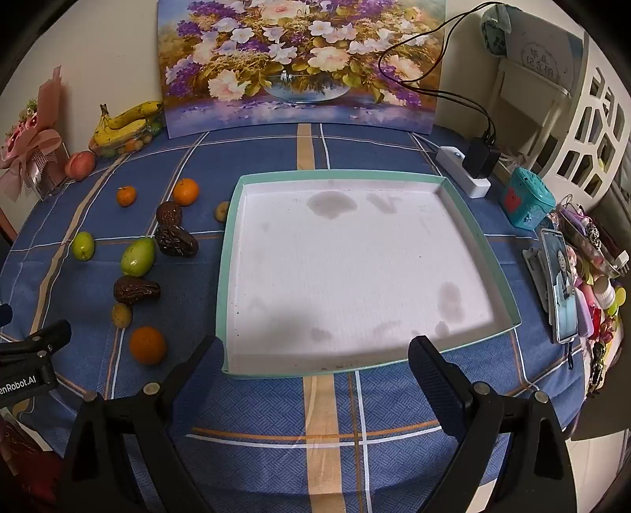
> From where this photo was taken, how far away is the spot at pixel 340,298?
22.3 cm.
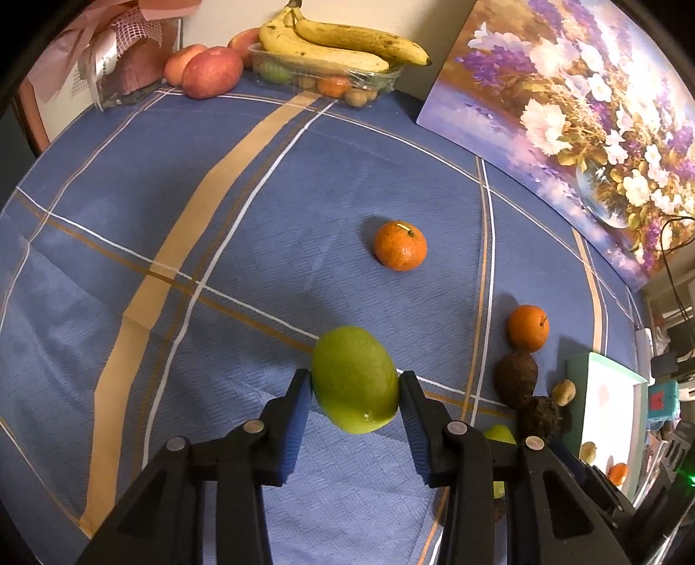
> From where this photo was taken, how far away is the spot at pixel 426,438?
7.0 cm.
